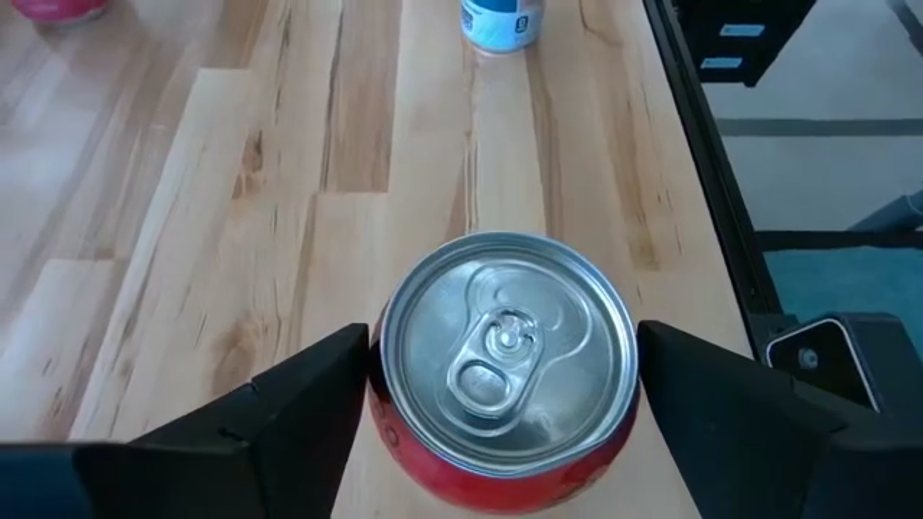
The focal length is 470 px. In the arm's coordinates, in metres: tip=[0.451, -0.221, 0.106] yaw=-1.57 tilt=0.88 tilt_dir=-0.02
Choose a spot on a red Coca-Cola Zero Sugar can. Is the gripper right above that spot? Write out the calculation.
Red Coca-Cola Zero Sugar can: at (505, 387)
Spot straight below the gripper: (507, 344)
Gap right in the image ≈ -0.002 m
Gap up in the image ≈ -0.012 m
Image right, in the arm's axes = (cos(yaw), sin(yaw)) = (cos(-1.57), sin(-1.57)) = (0.001, -1.000)
Image up, in the arm's axes = (-sin(yaw), cos(yaw)) = (1.000, 0.001)
Move = gap right × image right + gap up × image up = -0.002 × (0.001, -1.000) + (-0.012) × (1.000, 0.001) = (-0.012, 0.002) m
New position = tip + move = (0.451, -0.221) + (-0.012, 0.002) = (0.439, -0.219) m
Distance to move = √((-0.012)² + 0.002²) = 0.012 m
Lined up (within 0.02 m)? 0.012 < 0.02, so yes
